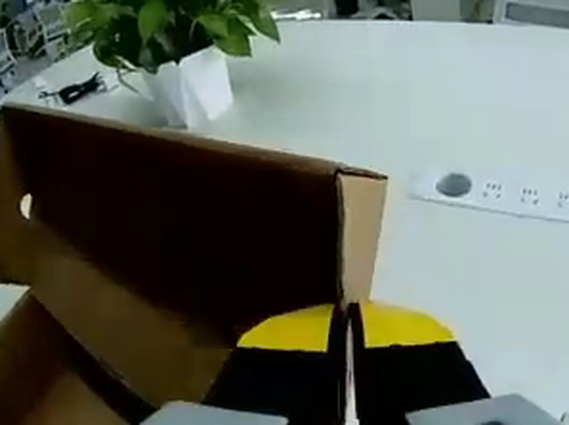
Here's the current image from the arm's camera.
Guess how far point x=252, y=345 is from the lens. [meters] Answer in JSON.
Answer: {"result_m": 0.095}
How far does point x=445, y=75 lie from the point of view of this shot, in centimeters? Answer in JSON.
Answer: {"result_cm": 61.9}
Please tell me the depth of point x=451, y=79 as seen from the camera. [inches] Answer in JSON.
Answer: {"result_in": 23.8}
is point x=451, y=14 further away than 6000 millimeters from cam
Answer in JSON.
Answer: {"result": false}
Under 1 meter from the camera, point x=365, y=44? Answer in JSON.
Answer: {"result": true}
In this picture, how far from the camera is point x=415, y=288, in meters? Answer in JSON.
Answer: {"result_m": 0.342}
